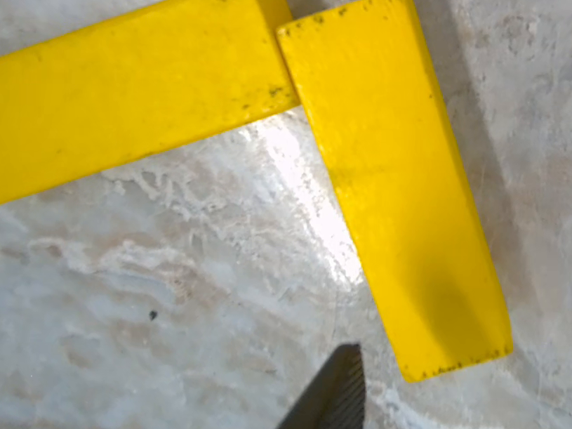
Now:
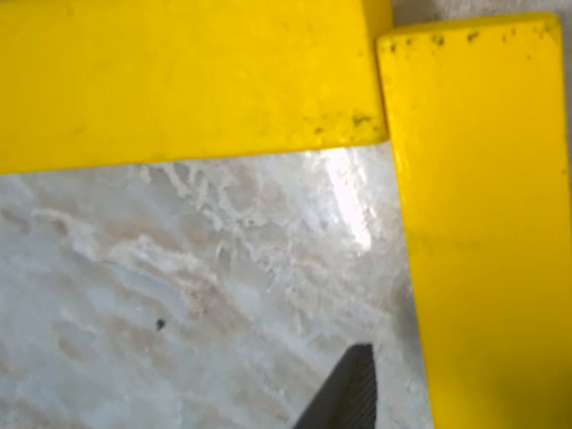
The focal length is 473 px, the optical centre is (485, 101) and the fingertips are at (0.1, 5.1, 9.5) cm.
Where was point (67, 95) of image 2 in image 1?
[47, 124]
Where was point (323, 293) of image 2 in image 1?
[283, 252]
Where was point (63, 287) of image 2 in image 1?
[65, 304]
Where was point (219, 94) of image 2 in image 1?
[165, 96]
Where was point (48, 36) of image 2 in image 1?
[25, 80]
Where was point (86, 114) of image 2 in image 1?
[63, 136]
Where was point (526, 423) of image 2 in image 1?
[449, 298]
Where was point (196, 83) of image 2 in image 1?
[147, 91]
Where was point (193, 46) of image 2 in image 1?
[139, 63]
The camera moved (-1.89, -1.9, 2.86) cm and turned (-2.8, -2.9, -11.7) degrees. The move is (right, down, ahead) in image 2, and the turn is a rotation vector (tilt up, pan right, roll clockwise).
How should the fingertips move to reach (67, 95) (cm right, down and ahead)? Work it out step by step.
Same point in image 1: (47, 124)
Lens distortion: small
Without the rotation = (47, 124) rotated by (2.8, 2.9, 11.7) degrees = (95, 17)
Shift in y = 17 − 95 = -78 px
Pixels from centre = 17 − 101 = -84 px
Depth = (focal length × move down − pixels from centre × move ahead) ÷ shift = (473 × (-1.9) − (-84) × 2.86) ÷ (-78) = (-898.7 − (-240.24)) ÷ (-78) = -658.46 ÷ (-78) = 8.4 cm
Right of the camera = (x − centre x) × depth ÷ focal length = (67 − 485) × 8.4 ÷ 473 = -7.4 cm
Down from the camera = (y − centre y) × depth ÷ focal length = (95 − 101) × 8.4 ÷ 473 = -0.1 cm
From the fingertips = (right, down, depth) − fingertips = (-7.4, -0.1, 8.4) − (0.1, 5.1, 9.5) = (-7.5, -5.2, -1.1) cm
Would the fingertips close on that exact spot? no
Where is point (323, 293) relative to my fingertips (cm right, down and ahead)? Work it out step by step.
Same point in image 1: (283, 252)
Lens distortion: small
Without the rotation = (283, 252) rotated by (2.8, 2.9, 11.7) degrees = (290, 184)
Shift in y = 184 − 293 = -109 px
Pixels from centre = 184 − 101 = 83 px
Depth = (focal length × move down − pixels from centre × move ahead) ÷ shift = (473 × (-1.9) − 83 × 2.86) ÷ (-109) = (-898.7 − 237.38) ÷ (-109) = -1136.08 ÷ (-109) = 10.4 cm
Right of the camera ≈ -3.6 cm
Down from the camera ≈ 4.0 cm
From the fingertips = (right, down, depth) − fingertips = (-3.6, 4.0, 10.4) − (0.1, 5.1, 9.5) = (-3.7, -1.1, 0.9) cm
Would the fingertips close on that exact spot? maybe
